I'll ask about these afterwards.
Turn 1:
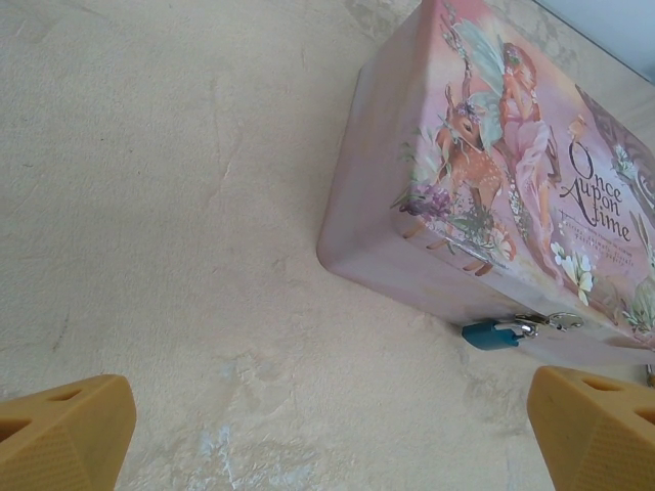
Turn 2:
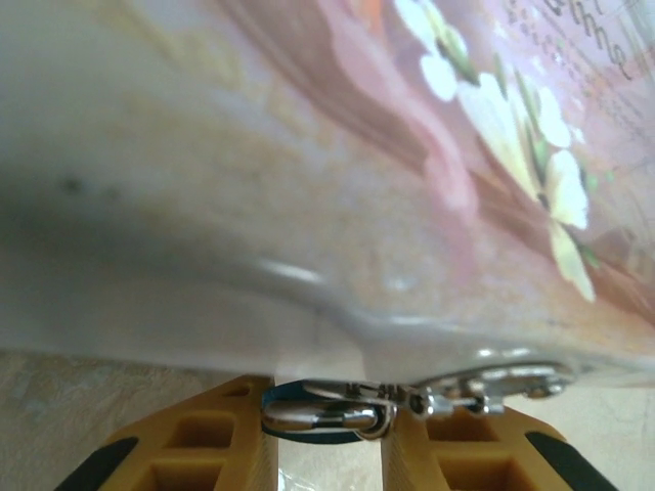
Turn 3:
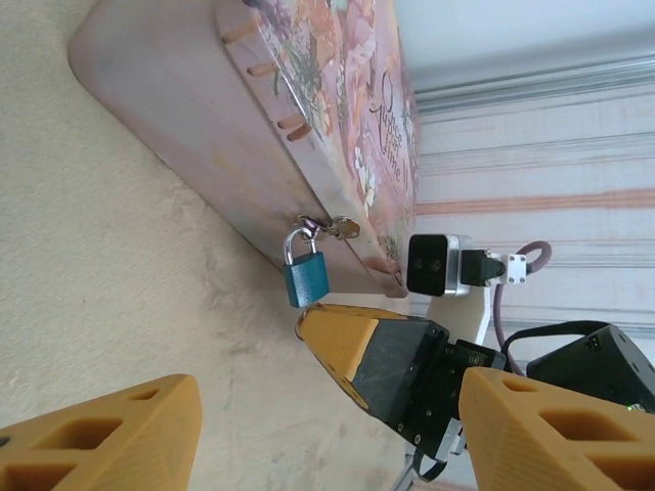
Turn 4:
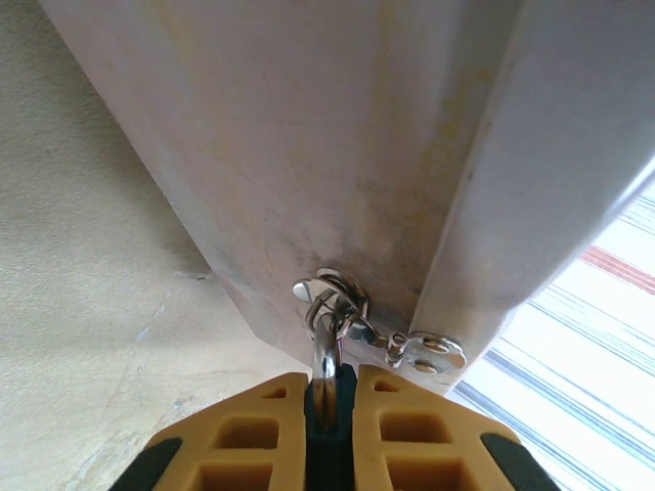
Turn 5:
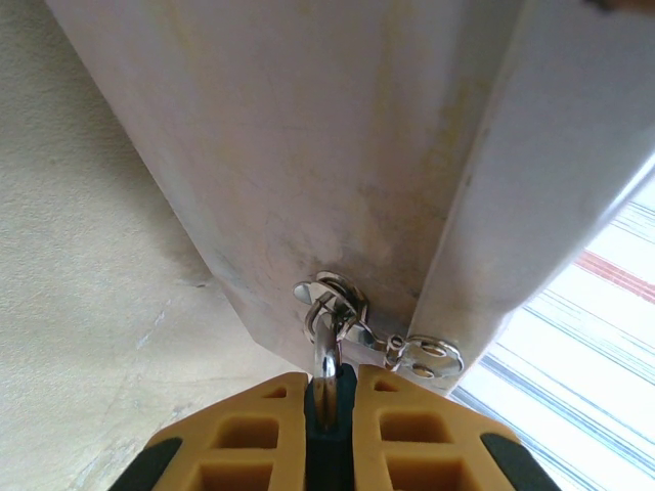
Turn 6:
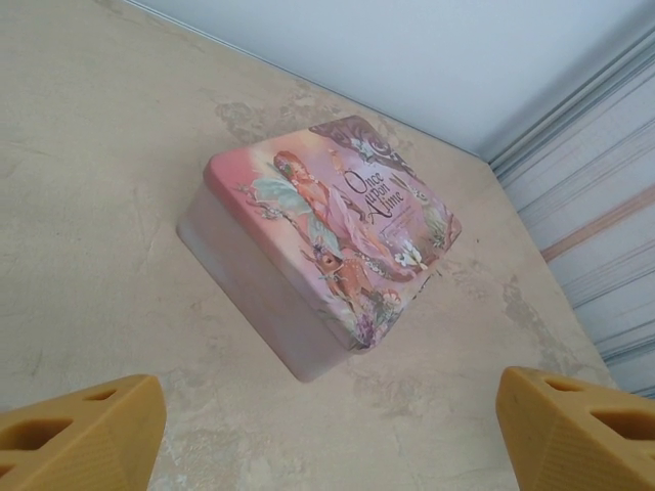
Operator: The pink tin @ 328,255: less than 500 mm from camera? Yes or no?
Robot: yes
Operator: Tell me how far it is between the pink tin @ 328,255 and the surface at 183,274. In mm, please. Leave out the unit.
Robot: 118
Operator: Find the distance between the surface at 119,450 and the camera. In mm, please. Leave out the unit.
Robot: 76
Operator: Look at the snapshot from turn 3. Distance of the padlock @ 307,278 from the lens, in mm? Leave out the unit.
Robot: 214
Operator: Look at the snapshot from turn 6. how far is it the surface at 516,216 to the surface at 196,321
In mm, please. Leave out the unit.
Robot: 732
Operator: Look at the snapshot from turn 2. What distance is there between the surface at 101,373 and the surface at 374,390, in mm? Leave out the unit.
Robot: 64
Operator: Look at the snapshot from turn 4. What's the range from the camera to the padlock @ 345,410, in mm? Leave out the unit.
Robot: 75
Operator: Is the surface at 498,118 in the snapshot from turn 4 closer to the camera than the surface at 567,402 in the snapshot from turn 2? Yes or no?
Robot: yes
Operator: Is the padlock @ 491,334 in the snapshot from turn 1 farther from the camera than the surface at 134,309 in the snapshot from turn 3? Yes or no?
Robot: yes
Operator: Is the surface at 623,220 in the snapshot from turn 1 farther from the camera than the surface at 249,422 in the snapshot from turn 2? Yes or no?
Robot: yes
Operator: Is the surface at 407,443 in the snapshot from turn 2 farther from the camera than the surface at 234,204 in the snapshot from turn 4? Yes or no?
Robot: no
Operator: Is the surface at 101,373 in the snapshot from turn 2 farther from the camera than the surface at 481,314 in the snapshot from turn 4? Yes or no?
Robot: yes
